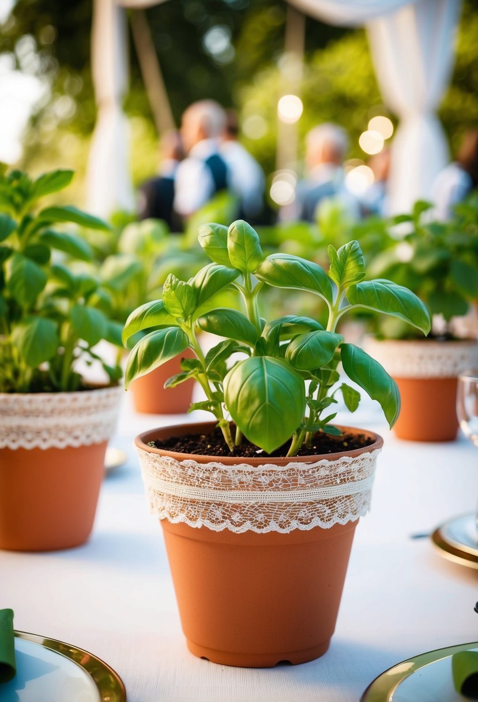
**Please check if the white lace ribbon at column 259, row 492's width goes beyond 8.3 centimeters.**
no

**Next: overall length of the pot rim at column 241, row 459. Answer in a sentence.**
Taking its longest dimension, the pot rim at column 241, row 459 measures about 13.7 centimeters.

**Determine the physical width of the terracotta flower pot at column 258, row 545. Answer in a sentence.**
The width of the terracotta flower pot at column 258, row 545 is 14.2 centimeters.

**Tell me the actual length of the green leafy sprig at column 272, row 347. Answer in a sentence.**
In real life, the green leafy sprig at column 272, row 347 is about 17.0 centimeters long.

**Compute the depth of the pot rim at column 241, row 459 in camera coordinates. Answer in a sentence.**
The camera is separated from the pot rim at column 241, row 459 by 58.9 centimeters.

